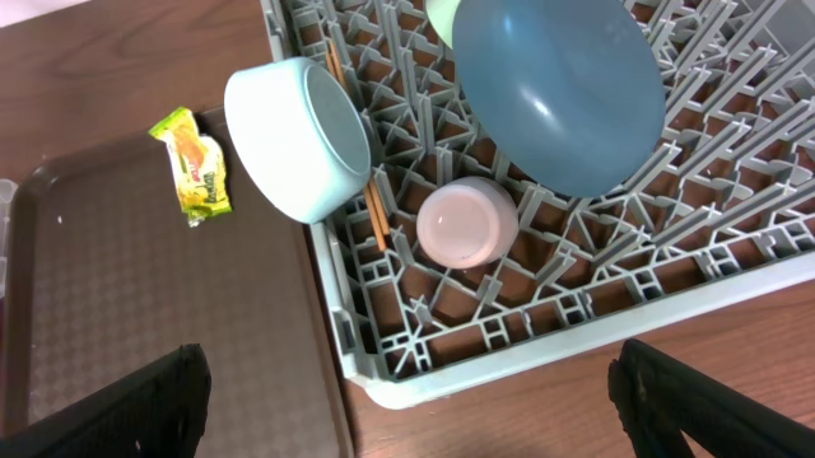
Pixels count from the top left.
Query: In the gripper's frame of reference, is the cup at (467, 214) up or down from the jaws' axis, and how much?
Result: Down by 37 millimeters.
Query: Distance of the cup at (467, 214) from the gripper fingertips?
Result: Roughly 195 millimeters.
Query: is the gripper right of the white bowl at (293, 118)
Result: Yes.
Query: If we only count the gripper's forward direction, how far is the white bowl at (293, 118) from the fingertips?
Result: Roughly 182 millimeters.
